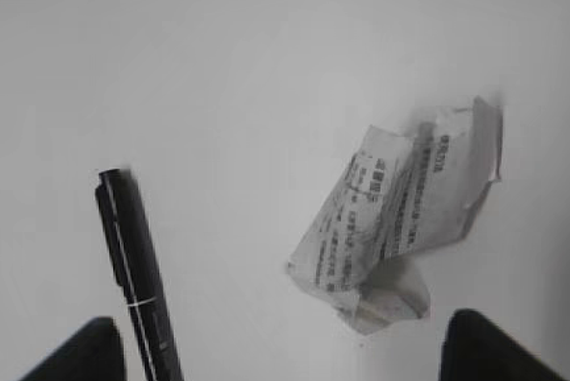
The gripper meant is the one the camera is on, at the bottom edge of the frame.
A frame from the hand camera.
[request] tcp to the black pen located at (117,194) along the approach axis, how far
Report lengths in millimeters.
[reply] 114
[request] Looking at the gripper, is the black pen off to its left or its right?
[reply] left
